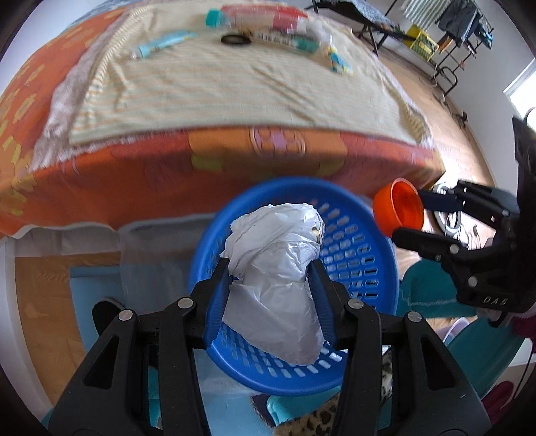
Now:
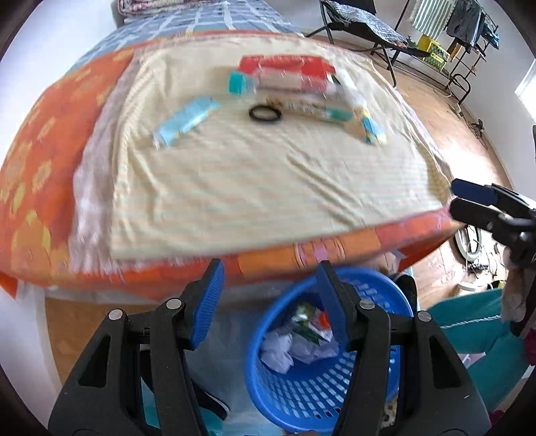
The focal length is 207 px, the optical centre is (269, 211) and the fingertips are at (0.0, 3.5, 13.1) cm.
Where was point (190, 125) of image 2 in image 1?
[166, 43]
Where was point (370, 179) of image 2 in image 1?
[335, 96]
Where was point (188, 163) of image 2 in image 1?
[158, 67]
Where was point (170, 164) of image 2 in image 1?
[142, 69]
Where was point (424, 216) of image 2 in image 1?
[396, 144]
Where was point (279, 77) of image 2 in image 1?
[252, 13]
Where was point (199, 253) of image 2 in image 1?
[152, 128]
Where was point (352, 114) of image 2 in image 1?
[319, 46]
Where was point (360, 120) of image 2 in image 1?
[327, 54]
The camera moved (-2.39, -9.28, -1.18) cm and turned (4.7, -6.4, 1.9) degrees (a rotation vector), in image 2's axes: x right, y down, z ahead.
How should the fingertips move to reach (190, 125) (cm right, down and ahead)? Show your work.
Same point in image 1: (166, 43)
Lens distortion: too large to triangulate
Estimated depth ≈ 21.9 cm
Right of the camera ≈ -9.4 cm
Down from the camera ≈ -10.3 cm
Offset = (right, down, depth) - fingertips = (-9.4, -10.3, 21.9) - (0.0, 3.5, 13.1) = (-9.4, -13.8, 8.8) cm
Would closing now pinch that exact spot? no
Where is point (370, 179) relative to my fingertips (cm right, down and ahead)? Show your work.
Same point in image 1: (335, 96)
Lens distortion: too large to triangulate
Estimated depth ≈ 24.0 cm
Right of the camera ≈ 13.0 cm
Down from the camera ≈ -4.1 cm
Offset = (right, down, depth) - fingertips = (13.0, -4.1, 24.0) - (0.0, 3.5, 13.1) = (13.0, -7.6, 10.9) cm
Would closing now pinch that exact spot? no
